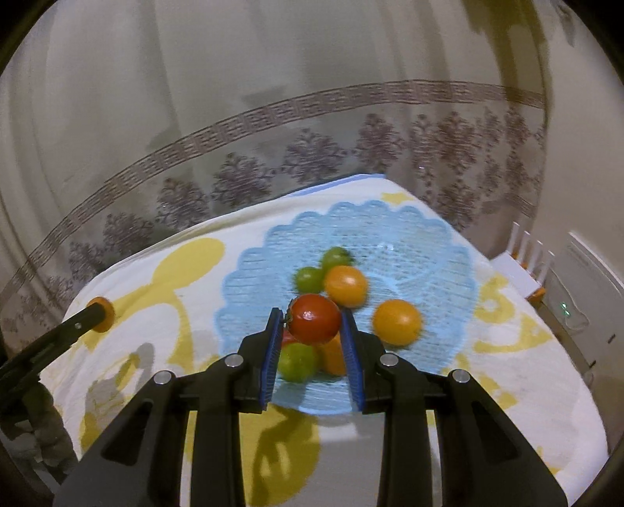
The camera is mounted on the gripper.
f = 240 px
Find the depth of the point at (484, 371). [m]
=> 0.133 metres from the camera.
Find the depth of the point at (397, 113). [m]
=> 0.423 metres from the camera.
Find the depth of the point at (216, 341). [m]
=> 0.233 metres from the camera.
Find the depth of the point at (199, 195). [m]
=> 0.474 metres from the camera.
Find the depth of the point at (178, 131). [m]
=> 0.376 metres from the camera.
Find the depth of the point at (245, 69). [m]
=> 0.337 metres from the camera.
